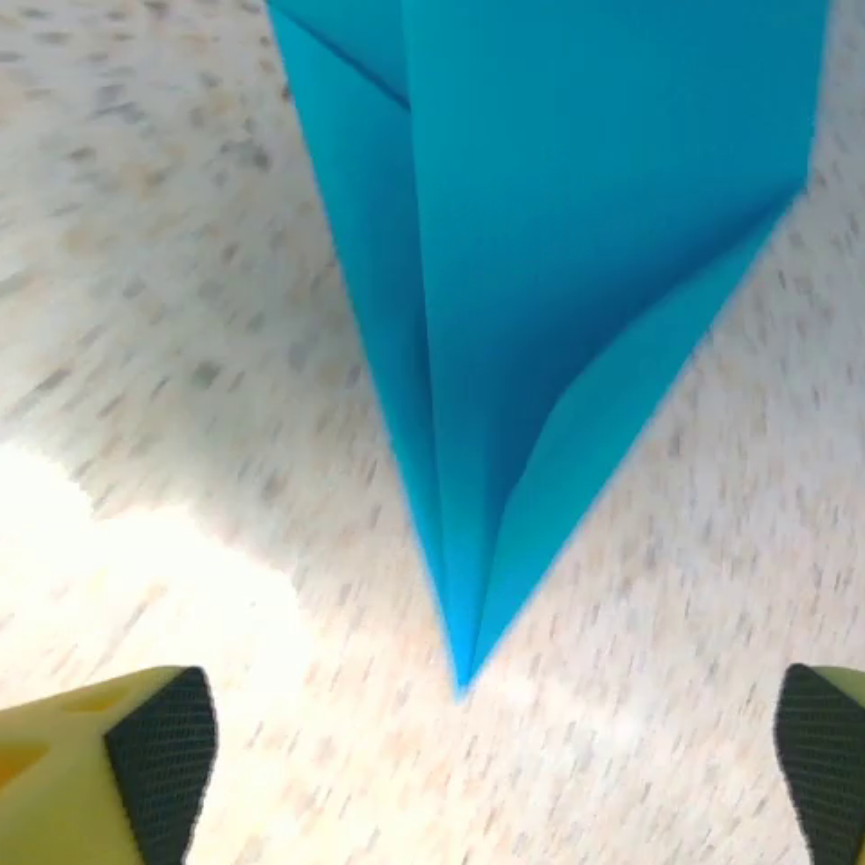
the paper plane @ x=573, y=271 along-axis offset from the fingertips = 3 inches
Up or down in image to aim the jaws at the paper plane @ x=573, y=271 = up
